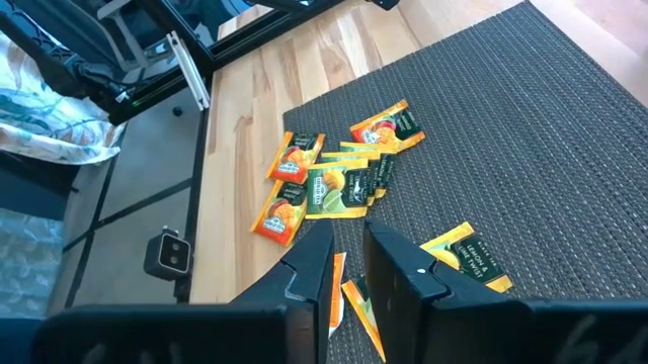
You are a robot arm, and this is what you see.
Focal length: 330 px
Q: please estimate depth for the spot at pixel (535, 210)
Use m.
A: 0.283 m
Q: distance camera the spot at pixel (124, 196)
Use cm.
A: 216.2 cm
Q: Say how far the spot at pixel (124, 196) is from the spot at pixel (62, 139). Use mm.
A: 702 mm
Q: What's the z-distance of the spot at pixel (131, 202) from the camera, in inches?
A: 82.3 in
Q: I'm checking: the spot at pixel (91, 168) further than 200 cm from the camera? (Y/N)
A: Y
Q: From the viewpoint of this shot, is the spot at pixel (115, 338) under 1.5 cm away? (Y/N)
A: N
